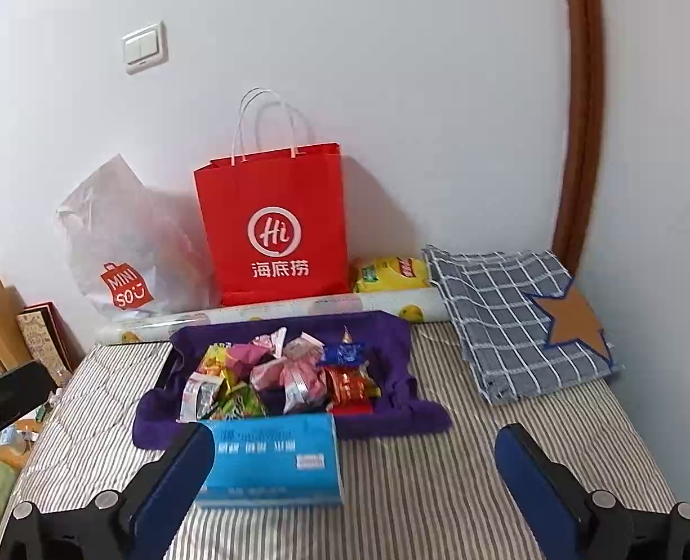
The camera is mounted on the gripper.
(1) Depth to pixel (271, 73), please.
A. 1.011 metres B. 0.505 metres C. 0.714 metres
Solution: B
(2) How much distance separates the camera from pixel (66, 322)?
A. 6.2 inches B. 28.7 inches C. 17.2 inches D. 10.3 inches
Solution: B
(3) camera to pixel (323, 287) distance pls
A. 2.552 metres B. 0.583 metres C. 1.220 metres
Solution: B
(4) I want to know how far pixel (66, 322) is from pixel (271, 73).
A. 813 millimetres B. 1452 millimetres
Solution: A
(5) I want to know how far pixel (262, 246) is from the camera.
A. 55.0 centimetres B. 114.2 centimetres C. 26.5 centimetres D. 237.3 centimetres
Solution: A
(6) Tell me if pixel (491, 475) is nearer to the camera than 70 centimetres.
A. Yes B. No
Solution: A
